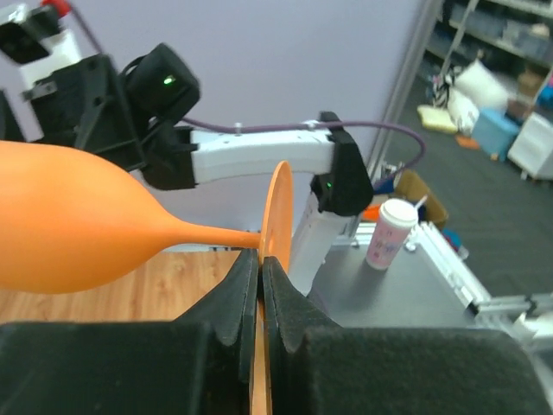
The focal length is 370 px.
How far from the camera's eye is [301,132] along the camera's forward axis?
489 mm

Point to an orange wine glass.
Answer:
[35, 226]

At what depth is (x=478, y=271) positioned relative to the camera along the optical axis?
91.10 inches

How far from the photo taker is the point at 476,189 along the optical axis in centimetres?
315.4

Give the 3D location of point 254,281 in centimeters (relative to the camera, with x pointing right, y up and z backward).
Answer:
(-0.7, -2.2, -11.1)

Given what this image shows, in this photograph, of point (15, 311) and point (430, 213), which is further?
point (430, 213)

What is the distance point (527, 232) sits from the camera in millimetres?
2757

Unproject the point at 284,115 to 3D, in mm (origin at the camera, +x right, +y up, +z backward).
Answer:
(16, 199, -811)

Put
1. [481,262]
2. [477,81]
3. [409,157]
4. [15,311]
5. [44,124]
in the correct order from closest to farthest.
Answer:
[44,124] → [15,311] → [481,262] → [409,157] → [477,81]

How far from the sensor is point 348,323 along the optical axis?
0.809m

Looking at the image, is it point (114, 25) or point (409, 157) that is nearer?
point (114, 25)

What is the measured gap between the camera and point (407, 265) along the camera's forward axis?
99.3cm

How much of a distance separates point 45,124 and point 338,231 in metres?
0.404

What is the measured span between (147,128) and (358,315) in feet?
2.024

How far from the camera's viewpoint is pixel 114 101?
0.321 m

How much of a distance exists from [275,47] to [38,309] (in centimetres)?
69.1

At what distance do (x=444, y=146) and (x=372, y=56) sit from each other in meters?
3.344

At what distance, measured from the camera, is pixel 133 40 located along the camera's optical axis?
65.6 cm
